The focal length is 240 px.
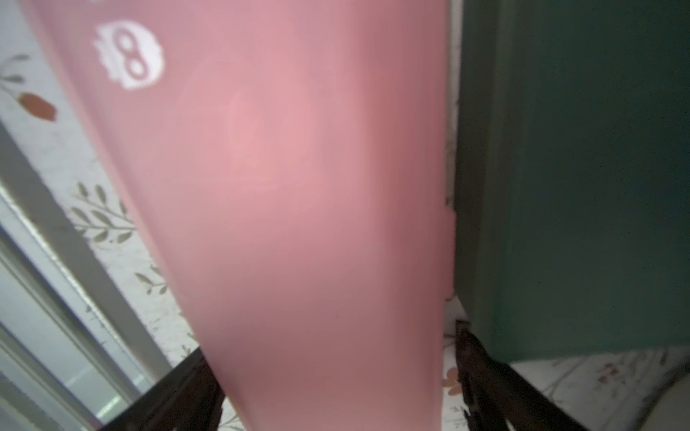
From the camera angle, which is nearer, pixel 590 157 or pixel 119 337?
pixel 590 157

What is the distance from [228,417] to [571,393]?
0.16 m

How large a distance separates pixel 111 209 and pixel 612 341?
14.5 cm

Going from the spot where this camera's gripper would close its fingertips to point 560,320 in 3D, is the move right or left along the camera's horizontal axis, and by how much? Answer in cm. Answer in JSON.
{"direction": "right", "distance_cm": 5.4}

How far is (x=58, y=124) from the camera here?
0.07 meters

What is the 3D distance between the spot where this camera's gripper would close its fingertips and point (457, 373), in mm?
52

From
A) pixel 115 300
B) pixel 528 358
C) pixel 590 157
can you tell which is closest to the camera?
pixel 590 157

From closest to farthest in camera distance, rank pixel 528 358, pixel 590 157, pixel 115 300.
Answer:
pixel 590 157 → pixel 528 358 → pixel 115 300

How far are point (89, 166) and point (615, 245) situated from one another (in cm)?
13.4

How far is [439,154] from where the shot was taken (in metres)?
0.07

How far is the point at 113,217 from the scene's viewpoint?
7.5 centimetres

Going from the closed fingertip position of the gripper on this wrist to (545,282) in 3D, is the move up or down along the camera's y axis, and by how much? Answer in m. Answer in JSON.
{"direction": "up", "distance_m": 0.035}

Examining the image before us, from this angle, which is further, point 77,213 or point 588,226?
point 77,213

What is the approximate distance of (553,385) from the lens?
11.0 centimetres

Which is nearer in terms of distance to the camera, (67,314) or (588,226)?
(588,226)

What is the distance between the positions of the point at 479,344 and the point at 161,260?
0.365 feet

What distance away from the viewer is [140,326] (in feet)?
0.30

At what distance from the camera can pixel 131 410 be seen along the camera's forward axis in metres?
0.06

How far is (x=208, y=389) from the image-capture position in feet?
0.28

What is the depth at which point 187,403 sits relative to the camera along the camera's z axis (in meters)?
0.08

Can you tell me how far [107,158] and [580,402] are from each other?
0.21 m

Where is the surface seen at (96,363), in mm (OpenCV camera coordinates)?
(-102, 59, 100)

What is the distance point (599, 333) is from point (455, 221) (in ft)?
0.14

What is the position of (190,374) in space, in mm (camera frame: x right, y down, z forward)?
(-49, 49, 77)

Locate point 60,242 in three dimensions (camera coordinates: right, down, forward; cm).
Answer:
(-9.3, 1.0, 7.9)

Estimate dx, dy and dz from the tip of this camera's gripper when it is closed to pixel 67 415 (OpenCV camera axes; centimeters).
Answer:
(-12.9, 3.8, 1.7)

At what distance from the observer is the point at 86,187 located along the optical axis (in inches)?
2.82
